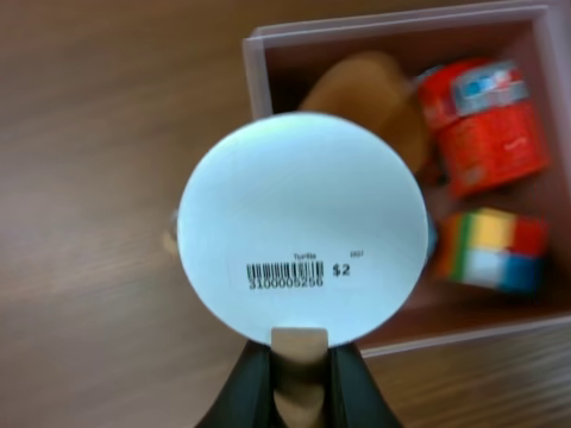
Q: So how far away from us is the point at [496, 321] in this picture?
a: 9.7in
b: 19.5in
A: a
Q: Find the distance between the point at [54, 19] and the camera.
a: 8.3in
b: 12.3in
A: b
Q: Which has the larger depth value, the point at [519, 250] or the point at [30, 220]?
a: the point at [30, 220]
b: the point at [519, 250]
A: a
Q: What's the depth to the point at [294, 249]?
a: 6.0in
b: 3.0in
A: b
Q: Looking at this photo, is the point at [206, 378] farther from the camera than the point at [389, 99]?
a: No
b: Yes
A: b
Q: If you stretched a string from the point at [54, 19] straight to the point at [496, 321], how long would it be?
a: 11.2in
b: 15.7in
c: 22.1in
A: b
